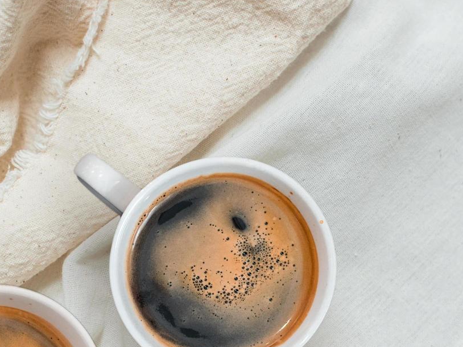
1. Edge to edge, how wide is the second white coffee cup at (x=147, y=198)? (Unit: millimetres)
84 millimeters
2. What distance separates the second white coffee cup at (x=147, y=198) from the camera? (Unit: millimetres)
421 millimeters
